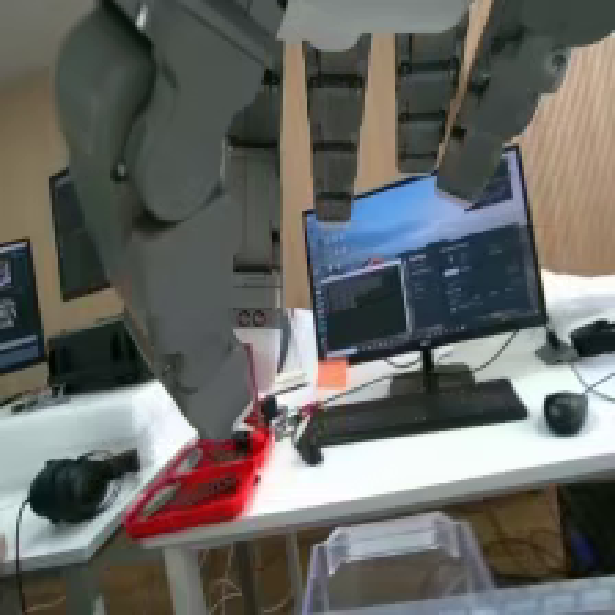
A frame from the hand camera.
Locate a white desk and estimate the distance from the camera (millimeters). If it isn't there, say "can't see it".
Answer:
(328, 492), 609 mm
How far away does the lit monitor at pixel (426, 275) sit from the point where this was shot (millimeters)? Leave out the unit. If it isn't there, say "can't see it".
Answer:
929
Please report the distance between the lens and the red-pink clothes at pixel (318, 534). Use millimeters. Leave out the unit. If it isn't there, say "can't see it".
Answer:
can't see it
